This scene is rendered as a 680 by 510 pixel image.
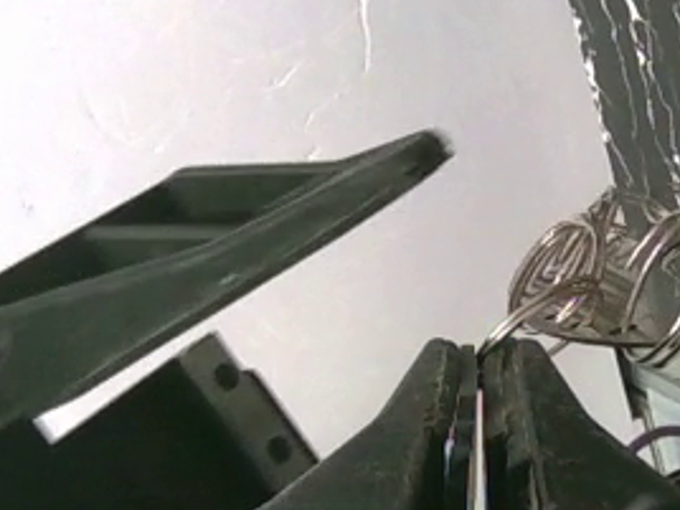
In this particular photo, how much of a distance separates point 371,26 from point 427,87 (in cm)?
6.0

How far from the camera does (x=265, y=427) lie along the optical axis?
0.23 m

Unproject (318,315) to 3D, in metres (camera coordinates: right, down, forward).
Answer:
(-0.014, 0.045, 0.756)

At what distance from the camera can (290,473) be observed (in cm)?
22.7

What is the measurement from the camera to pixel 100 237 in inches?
7.94

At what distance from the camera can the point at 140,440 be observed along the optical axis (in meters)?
0.21

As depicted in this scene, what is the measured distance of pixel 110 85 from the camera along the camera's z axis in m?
0.71

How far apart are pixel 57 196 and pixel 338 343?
22.2 cm

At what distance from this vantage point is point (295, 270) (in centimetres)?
74.8

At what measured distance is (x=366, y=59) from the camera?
28.85 inches

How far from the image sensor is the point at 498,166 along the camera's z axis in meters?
0.76

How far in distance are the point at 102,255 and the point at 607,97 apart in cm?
54.7

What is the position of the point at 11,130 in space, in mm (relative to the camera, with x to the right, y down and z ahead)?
(-214, -83, 703)

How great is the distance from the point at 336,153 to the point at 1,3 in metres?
0.24

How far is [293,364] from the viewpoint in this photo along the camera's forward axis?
759 mm

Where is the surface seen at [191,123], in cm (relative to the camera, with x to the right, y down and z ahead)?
(-10.1, -9.3, 72.1)

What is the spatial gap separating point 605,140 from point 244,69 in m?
0.26

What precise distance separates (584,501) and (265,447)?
0.492ft
